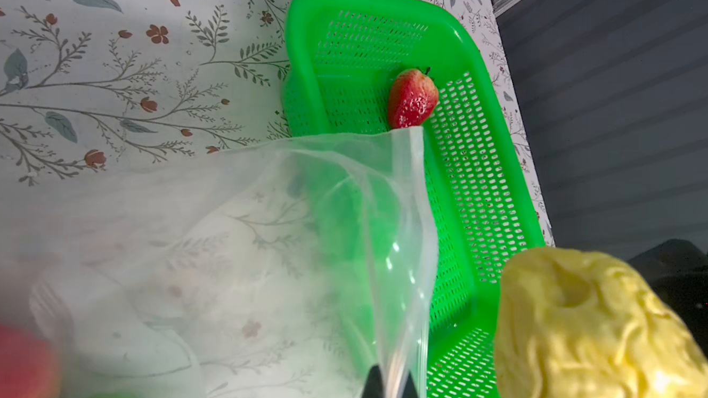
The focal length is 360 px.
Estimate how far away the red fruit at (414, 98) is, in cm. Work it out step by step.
Real span ≈ 6.0 cm
Edges: (389, 98), (438, 98)
Span in pixels = 438 − 389 = 49 px
Depth = focal length × real span / span in pixels = 360 × 6.0 / 49 = 44.1 cm
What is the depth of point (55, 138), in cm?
23.6
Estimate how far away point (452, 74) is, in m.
0.450
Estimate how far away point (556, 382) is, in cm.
10.1
